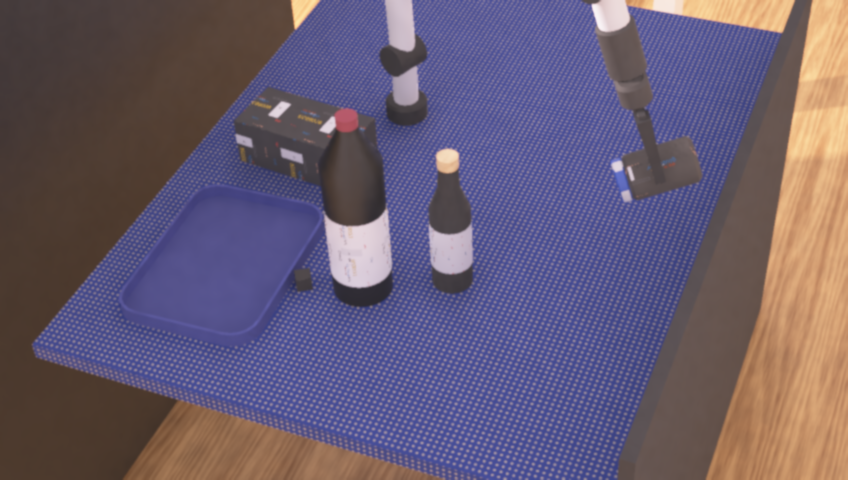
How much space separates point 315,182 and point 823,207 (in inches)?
56.68

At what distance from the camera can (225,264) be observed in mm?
2056

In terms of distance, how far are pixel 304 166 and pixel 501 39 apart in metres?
0.505

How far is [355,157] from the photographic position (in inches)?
71.55

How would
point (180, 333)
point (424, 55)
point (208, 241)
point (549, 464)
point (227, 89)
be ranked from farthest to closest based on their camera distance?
1. point (227, 89)
2. point (424, 55)
3. point (208, 241)
4. point (180, 333)
5. point (549, 464)

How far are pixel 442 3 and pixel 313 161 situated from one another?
56.0 cm

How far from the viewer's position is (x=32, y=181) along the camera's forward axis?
2.146 m

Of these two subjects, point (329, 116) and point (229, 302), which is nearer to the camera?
point (229, 302)

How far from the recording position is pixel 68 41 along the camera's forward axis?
7.058 ft

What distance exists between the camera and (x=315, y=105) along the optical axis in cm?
220.8

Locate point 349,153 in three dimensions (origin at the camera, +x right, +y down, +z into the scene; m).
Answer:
(-0.098, -0.114, 1.815)

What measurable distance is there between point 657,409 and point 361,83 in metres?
0.948

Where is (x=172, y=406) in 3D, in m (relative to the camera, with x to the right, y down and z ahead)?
(-0.506, 0.335, 2.768)

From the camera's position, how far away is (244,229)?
2113mm

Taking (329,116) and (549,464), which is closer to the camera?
(549,464)

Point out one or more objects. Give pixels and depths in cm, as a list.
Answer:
- box (290, 133): 215.6 cm
- tray (222, 265): 205.4 cm

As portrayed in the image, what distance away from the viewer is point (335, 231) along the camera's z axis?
1.894 meters

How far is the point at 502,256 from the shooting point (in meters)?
2.046
